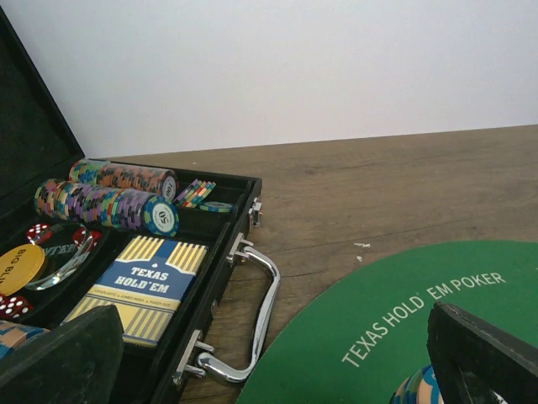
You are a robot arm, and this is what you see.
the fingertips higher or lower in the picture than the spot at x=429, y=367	Higher
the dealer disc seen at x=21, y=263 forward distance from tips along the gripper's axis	0.14 metres
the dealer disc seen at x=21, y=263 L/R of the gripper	Left
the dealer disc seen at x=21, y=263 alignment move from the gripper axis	0.20 metres to the left; 0.08 metres down
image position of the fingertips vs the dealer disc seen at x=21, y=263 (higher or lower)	Lower
